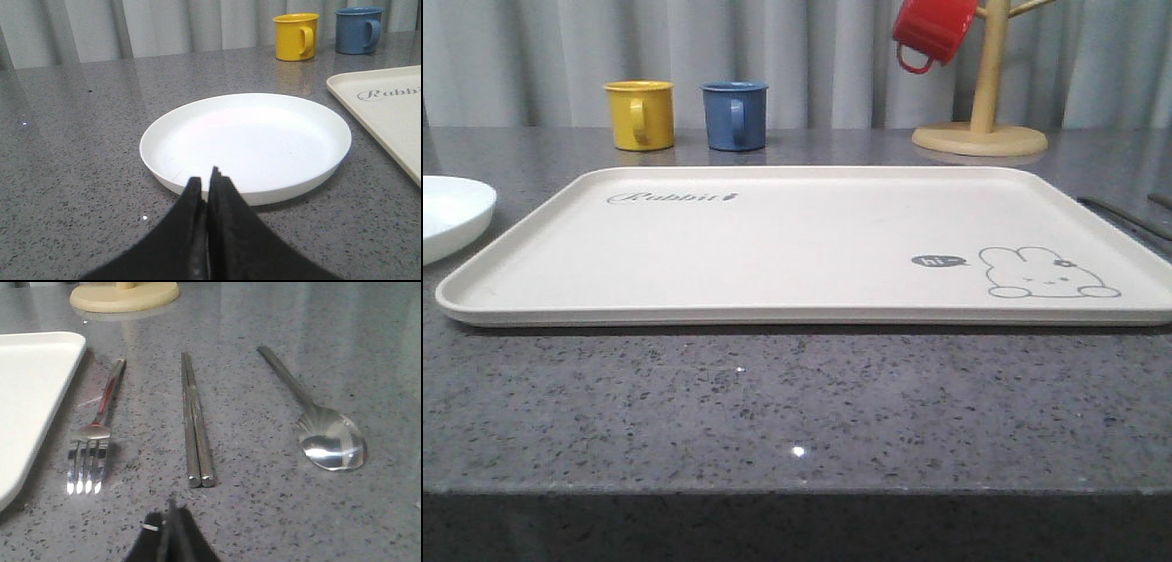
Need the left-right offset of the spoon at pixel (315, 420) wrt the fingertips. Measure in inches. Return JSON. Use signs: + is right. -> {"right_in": 3.7}
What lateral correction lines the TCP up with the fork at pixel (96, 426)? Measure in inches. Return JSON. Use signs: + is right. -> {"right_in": -1.7}
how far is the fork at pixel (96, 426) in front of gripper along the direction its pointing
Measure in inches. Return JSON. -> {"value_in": 5.4}
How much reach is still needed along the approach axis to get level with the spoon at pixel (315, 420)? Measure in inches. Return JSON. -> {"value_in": 6.1}
